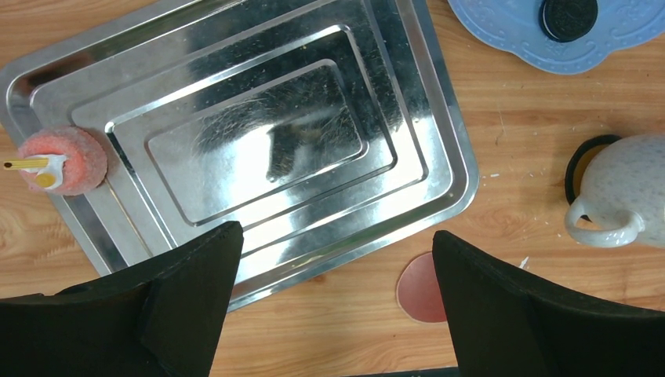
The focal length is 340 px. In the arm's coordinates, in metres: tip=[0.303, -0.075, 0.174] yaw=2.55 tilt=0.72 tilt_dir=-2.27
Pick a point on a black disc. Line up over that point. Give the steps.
Black disc: pixel (568, 16)
Where the gripper would land: (321, 184)
Offset right in the picture ~ 0.207 m
Offset up in the picture ~ 0.149 m
Picture right, in the arm's axes = (cos(yaw), sin(yaw)) = (cos(2.55), sin(2.55)) = (-0.830, 0.558)
Picture up, in the arm's axes = (-sin(yaw), cos(yaw)) = (-0.558, -0.830)
Move = offset right * picture right + offset up * picture up = 0.207 * (-0.830, 0.558) + 0.149 * (-0.558, -0.830) = (-0.255, -0.008) m
Goal = tip + move = (0.303, -0.075) + (-0.255, -0.008) = (0.048, -0.083) m
Distance to move = sqrt((-0.255)**2 + (-0.008)**2) = 0.255 m
Already lined up (within 0.02 m)? 0.255 >= 0.02, so no
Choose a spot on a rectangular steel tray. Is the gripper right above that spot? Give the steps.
Rectangular steel tray: pixel (269, 110)
Where the gripper would land: (321, 184)
Offset right in the picture ~ -0.046 m
Offset up in the picture ~ 0.064 m
Picture right, in the arm's axes = (cos(yaw), sin(yaw)) = (cos(2.55), sin(2.55)) = (-0.830, 0.558)
Picture up, in the arm's axes = (-sin(yaw), cos(yaw)) = (-0.558, -0.830)
Move = offset right * picture right + offset up * picture up = -0.046 * (-0.830, 0.558) + 0.064 * (-0.558, -0.830) = (0.002, -0.079) m
Goal = tip + move = (0.303, -0.075) + (0.002, -0.079) = (0.305, -0.154) m
Distance to move = sqrt(0.002**2 + (-0.079)**2) = 0.079 m
Lined up (within 0.02 m)? 0.079 >= 0.02, so no
